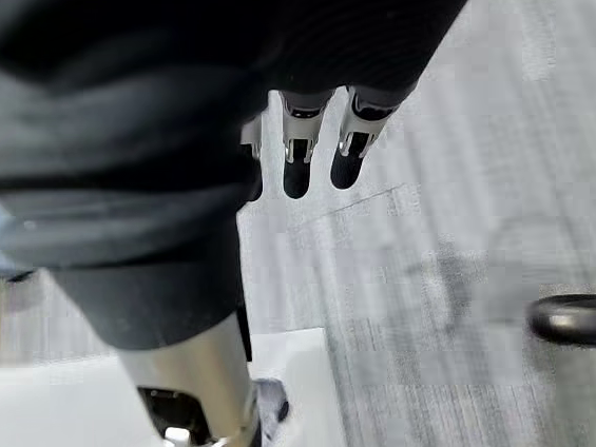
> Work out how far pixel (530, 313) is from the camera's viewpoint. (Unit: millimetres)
about 474 mm
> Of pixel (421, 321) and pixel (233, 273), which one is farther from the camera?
pixel (421, 321)
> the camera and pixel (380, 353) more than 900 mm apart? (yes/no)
no
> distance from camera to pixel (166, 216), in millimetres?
about 61 mm
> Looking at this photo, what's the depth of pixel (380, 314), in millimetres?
about 590 mm
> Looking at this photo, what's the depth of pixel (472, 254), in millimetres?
about 530 mm
